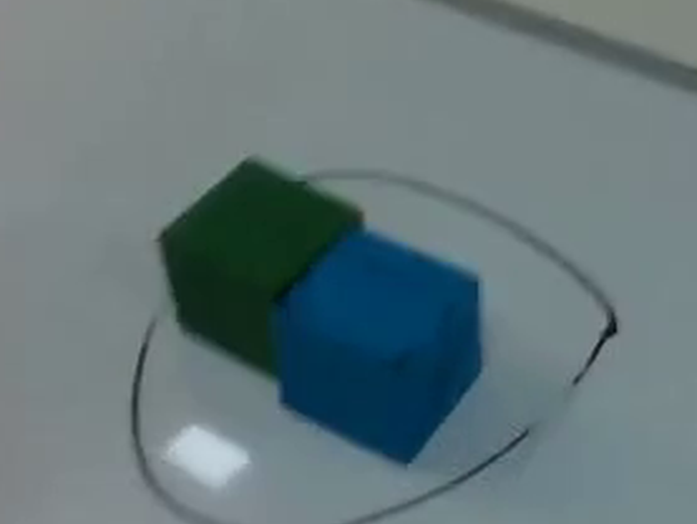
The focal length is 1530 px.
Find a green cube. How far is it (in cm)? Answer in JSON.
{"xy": [240, 250], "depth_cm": 49.9}
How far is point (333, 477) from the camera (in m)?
0.50
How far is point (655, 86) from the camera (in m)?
0.65
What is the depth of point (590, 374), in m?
0.53
